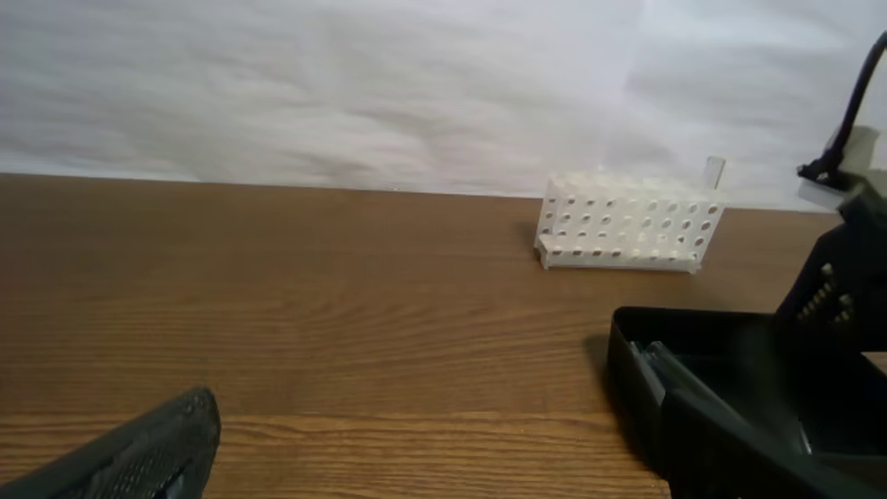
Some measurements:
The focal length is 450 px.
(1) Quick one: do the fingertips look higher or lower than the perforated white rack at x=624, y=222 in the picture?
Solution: lower
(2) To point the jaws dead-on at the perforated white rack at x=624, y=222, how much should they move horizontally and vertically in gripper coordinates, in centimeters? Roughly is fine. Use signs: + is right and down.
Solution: (+17, +11)
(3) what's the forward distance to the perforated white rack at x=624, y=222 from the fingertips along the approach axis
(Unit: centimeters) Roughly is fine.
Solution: 37
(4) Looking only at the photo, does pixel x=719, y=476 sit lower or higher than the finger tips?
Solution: lower
